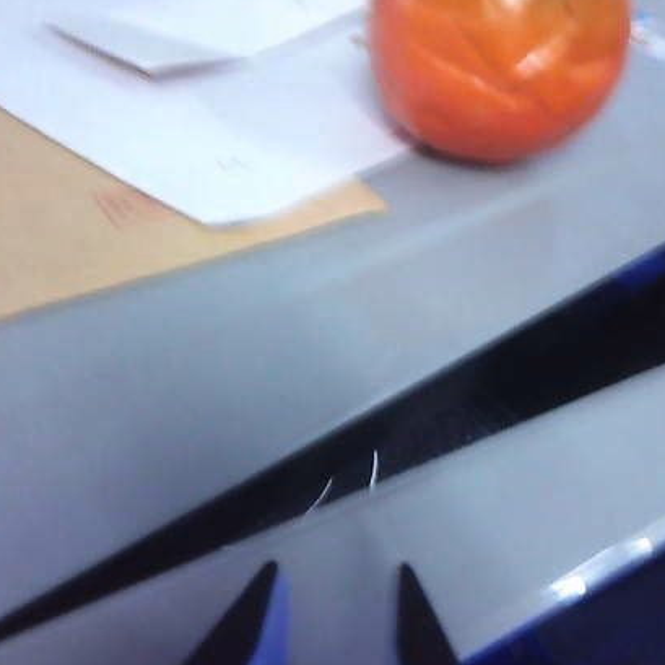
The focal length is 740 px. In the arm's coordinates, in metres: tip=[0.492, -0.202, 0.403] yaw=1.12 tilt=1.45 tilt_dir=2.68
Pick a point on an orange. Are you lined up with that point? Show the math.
Orange: at (503, 21)
Where the gripper would land, going straight down: (333, 629)
Error right in the image: about 0.026 m
Error up in the image: about 0.130 m
Image right, in the arm's axes = (cos(yaw), sin(yaw)) = (cos(1.12), sin(1.12)) = (0.436, 0.900)
Image up, in the arm's axes = (-sin(yaw), cos(yaw)) = (-0.900, 0.436)
Move = error right * image right + error up * image up = 0.026 * (0.436, 0.900) + 0.130 * (-0.900, 0.436) = (-0.106, 0.080) m
Target = tip + move = (0.492, -0.202) + (-0.106, 0.080) = (0.386, -0.122) m
Distance to move = sqrt((-0.106)^2 + 0.080^2) = 0.133 m
Lined up (within 0.02 m)? 0.133 >= 0.02, so no
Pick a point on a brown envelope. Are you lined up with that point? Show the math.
Brown envelope: at (8, 199)
Where the gripper would land, going straight down: (333, 629)
Error right in the image: about -0.086 m
Error up in the image: about 0.095 m
Image right, in the arm's axes = (cos(yaw), sin(yaw)) = (cos(1.12), sin(1.12)) = (0.436, 0.900)
Image up, in the arm's axes = (-sin(yaw), cos(yaw)) = (-0.900, 0.436)
Move = error right * image right + error up * image up = -0.086 * (0.436, 0.900) + 0.095 * (-0.900, 0.436) = (-0.123, -0.036) m
Target = tip + move = (0.492, -0.202) + (-0.123, -0.036) = (0.369, -0.238) m
Distance to move = sqrt((-0.123)^2 + (-0.036)^2) = 0.128 m
Lined up (within 0.02 m)? 0.128 >= 0.02, so no
